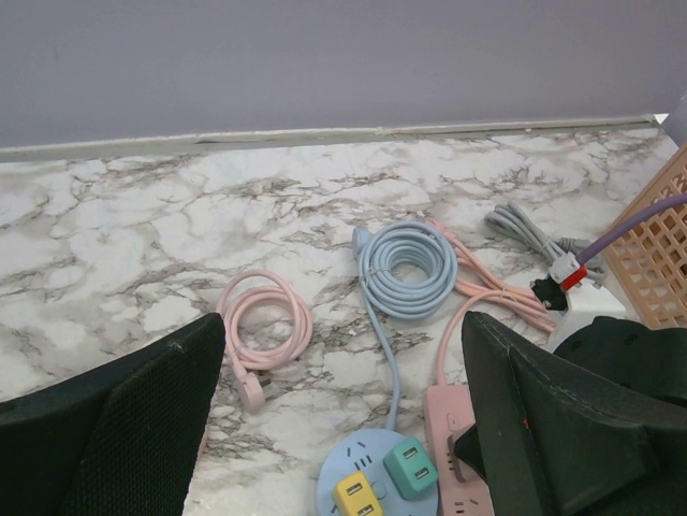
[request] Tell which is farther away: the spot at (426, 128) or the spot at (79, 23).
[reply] the spot at (426, 128)
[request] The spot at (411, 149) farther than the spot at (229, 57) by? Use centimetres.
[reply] 10.5 centimetres
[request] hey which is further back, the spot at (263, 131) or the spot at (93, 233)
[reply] the spot at (263, 131)
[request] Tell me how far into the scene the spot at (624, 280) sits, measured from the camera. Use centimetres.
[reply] 59.3 centimetres
